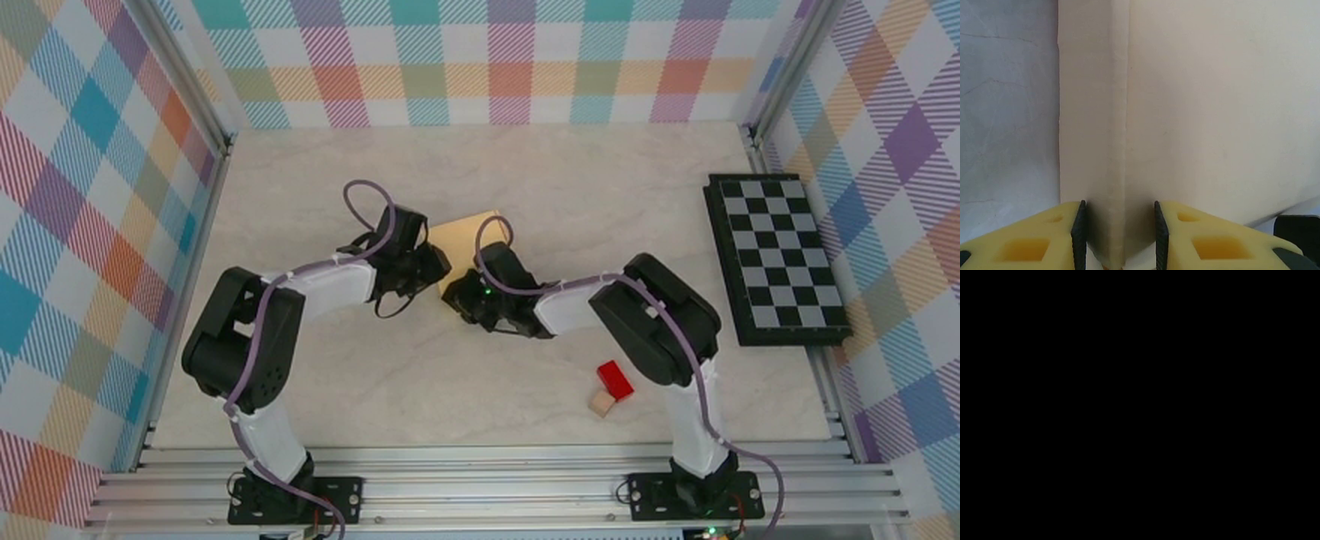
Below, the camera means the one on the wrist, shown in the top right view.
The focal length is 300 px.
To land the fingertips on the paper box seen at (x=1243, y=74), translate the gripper 4 cm to the right, 4 cm up and 3 cm forward.
